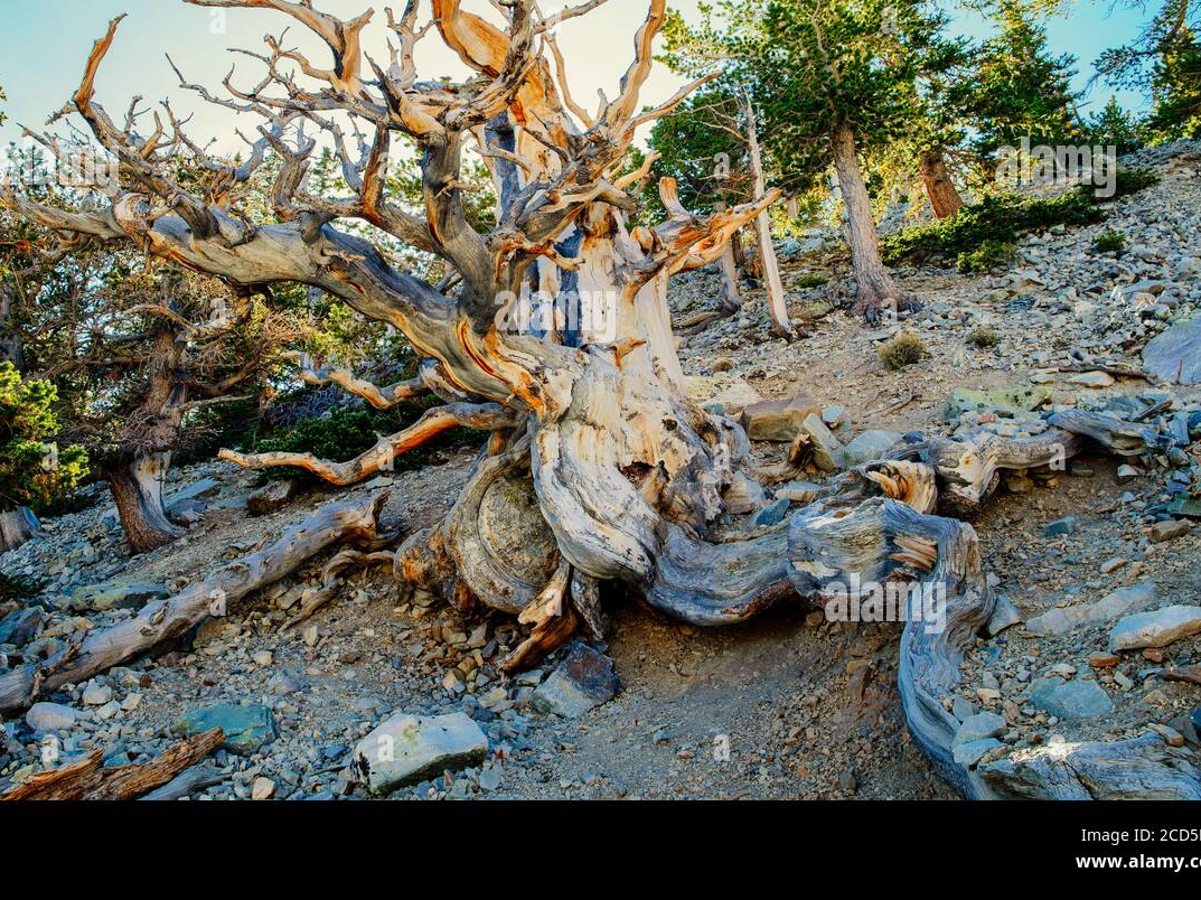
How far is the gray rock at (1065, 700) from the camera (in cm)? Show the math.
Endpoints: (1028, 700), (1111, 700)
Real size ≈ 37.5 cm
Size in pixels = 1111 - 1028 = 83 px
Focal length ≈ 750 px
Depth = focal length · real size / size in pixels = 750 · 37.5 / 83 = 338.9 cm
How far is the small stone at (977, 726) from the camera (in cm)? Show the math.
Endpoints: (956, 733), (1006, 724)
Real size ≈ 22.6 cm
Size in pixels = √((1006 - 956)² + (733 - 724)²) = 51 px
Depth = focal length · real size / size in pixels = 750 · 22.6 / 51 = 332.4 cm
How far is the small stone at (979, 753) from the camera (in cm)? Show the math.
Endpoints: (954, 760), (1005, 744)
Real size ≈ 22.8 cm
Size in pixels = √((1005 - 954)² + (760 - 744)²) = 53 px
Depth = focal length · real size / size in pixels = 750 · 22.8 / 53 = 322.6 cm
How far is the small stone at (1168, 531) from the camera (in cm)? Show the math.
Endpoints: (1146, 534), (1190, 527)
Real size ≈ 26.5 cm
Size in pixels = √((1190 - 1146)² + (534 - 527)²) = 45 px
Depth = focal length · real size / size in pixels = 750 · 26.5 / 45 = 441.7 cm
